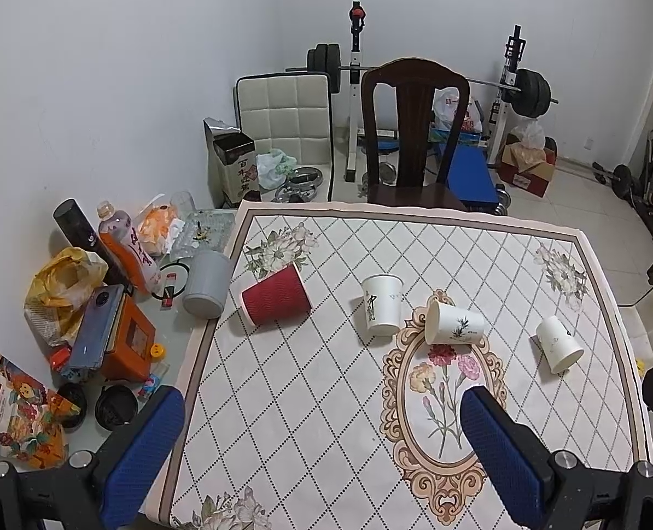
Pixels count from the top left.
I need to know: is point (314,106) over 80cm from the camera?
=> yes
Nearer to camera: point (447,402), or point (312,298)?
=> point (447,402)
Checking: how far is point (552,329) from my camera right now?
=> 50.2cm
What distance is point (461,367) from the camera at?
=> 52.4cm
Quick check: how far is point (461,367) from point (447,402)?
=> 6.9cm
Checking: how far is point (495,145) from my camera right now?
=> 207.4cm
